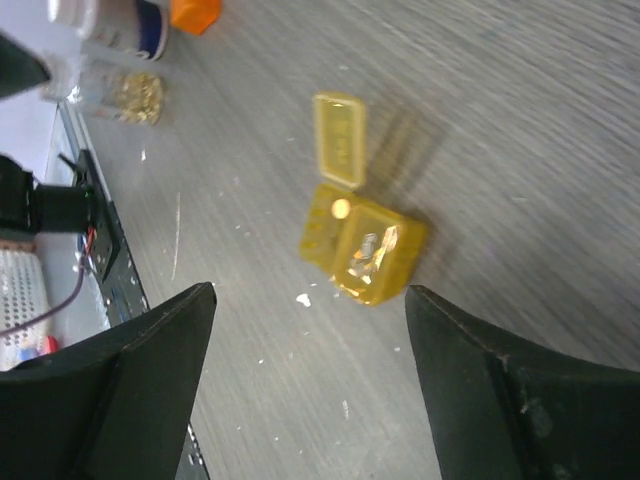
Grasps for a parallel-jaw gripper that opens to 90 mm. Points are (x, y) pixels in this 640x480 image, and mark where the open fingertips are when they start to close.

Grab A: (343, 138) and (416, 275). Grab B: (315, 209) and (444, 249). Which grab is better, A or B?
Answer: B

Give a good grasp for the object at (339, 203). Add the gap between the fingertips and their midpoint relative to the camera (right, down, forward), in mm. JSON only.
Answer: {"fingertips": [[321, 181], [451, 228]], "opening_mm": 79, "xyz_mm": [29, -20, 185]}

